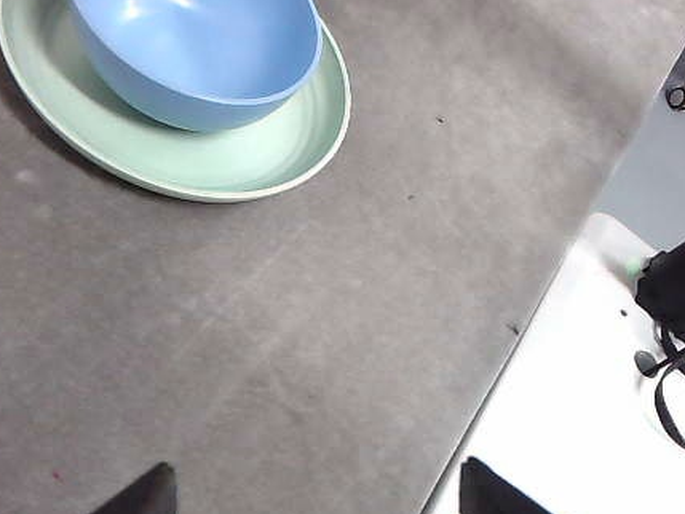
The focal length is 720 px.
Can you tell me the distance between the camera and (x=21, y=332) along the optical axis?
1.047 ft

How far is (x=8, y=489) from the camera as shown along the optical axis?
286 mm

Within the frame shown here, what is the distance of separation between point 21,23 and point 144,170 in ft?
0.321

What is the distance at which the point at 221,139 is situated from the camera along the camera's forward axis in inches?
16.74

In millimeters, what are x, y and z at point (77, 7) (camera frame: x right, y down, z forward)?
(-126, -119, 352)

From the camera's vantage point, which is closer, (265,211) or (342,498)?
(342,498)

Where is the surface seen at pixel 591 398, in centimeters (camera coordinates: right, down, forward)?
(15.6, 8.9, 45.4)

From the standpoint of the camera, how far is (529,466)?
0.408 meters

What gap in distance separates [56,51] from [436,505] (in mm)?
316

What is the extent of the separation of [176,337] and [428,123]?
0.255m

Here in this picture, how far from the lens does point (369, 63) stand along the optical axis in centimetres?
52.1

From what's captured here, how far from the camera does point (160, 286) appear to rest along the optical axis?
36.2 centimetres

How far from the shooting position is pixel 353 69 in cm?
51.1

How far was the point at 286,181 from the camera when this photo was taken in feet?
1.359

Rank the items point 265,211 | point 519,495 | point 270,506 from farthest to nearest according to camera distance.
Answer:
point 265,211 → point 270,506 → point 519,495

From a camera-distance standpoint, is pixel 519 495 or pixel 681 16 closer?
pixel 519 495

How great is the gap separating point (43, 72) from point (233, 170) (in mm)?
110

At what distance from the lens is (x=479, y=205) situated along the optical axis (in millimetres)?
499

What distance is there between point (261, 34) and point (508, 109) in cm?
21.4

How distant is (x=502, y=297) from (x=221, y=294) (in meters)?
0.188

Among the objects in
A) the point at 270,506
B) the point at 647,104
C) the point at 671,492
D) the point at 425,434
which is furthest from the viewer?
the point at 647,104

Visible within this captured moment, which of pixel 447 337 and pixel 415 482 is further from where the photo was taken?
pixel 447 337

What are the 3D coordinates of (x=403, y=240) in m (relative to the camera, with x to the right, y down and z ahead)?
(0.038, -0.010, 0.452)
